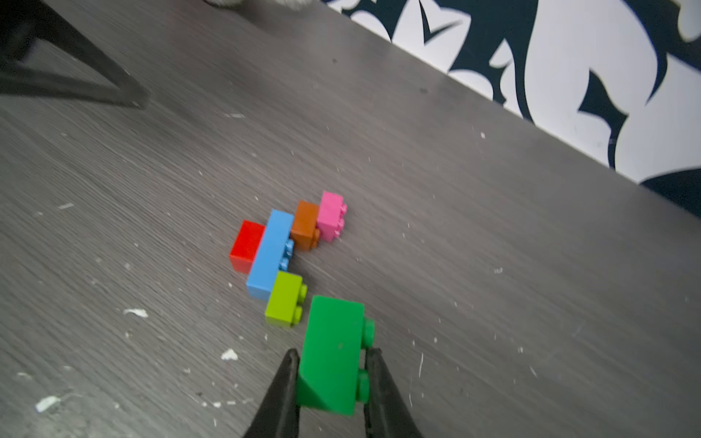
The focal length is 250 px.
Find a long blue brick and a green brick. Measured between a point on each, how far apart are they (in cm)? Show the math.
Long blue brick: pixel (274, 254), depth: about 18.7 cm
Green brick: pixel (283, 312), depth: about 17.1 cm
Offset in the image plane: about 3.7 cm
Depth offset = 18.7 - 17.1 = 1.6 cm
Distance = sqrt(offset in the image plane^2 + depth offset^2) = sqrt(3.7^2 + 1.6^2) = 4.0 cm
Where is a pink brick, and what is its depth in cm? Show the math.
Pixel: (332, 207)
Opposite edges: (327, 240), (336, 194)
Apparent span = sqrt((336 - 327)^2 + (240 - 194)^2) = 47 px
Physical span: about 4.1 cm
Depth = focal length * physical span / apparent span = 250 * 4.1 / 47 = 21.8 cm
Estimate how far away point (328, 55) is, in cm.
38.8
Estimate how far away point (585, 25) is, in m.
0.363
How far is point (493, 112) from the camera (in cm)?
41.5
